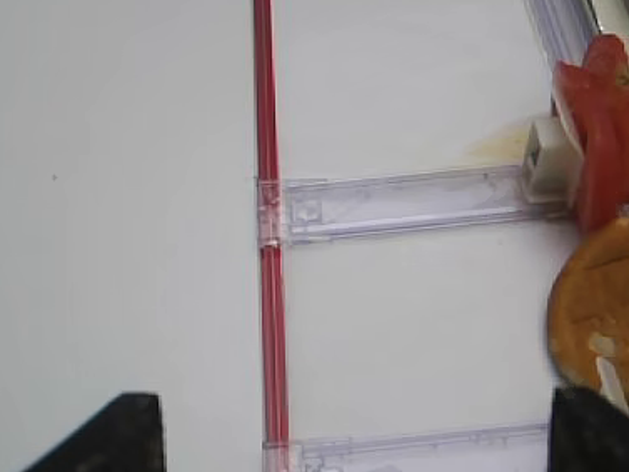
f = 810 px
Which of these is closer to the viewer: the spot at <142, 347> or the spot at <242, 82>?
Answer:
the spot at <142, 347>
what depth is the spot at <623, 189> at
Answer:
13.8 in
In this picture, how far from the camera is the spot at <25, 135>?
Answer:
18.0 in
Is the spot at <167, 24> nearer than 10 in to the camera or not?
Answer:
no
What's the range from the camera to the spot at <84, 190>?
Answer:
17.0 in
40 in: is the spot at <164, 170> farther than that from the camera?
Answer:
no
